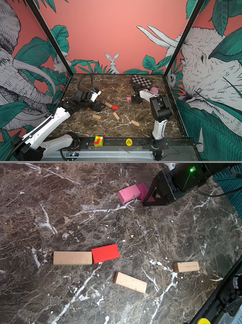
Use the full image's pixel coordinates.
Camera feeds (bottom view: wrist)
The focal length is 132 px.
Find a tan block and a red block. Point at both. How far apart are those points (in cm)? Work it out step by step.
Tan block: pixel (72, 258), depth: about 26.7 cm
Red block: pixel (105, 253), depth: about 29.2 cm
Difference across the image: about 6.5 cm
Depth difference = 29.2 - 26.7 = 2.5 cm
Distance = sqrt(difference across the image^2 + depth difference^2) = sqrt(6.5^2 + 2.5^2) = 7.0 cm
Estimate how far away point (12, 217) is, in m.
0.262
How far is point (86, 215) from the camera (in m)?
0.314
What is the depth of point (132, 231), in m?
0.345
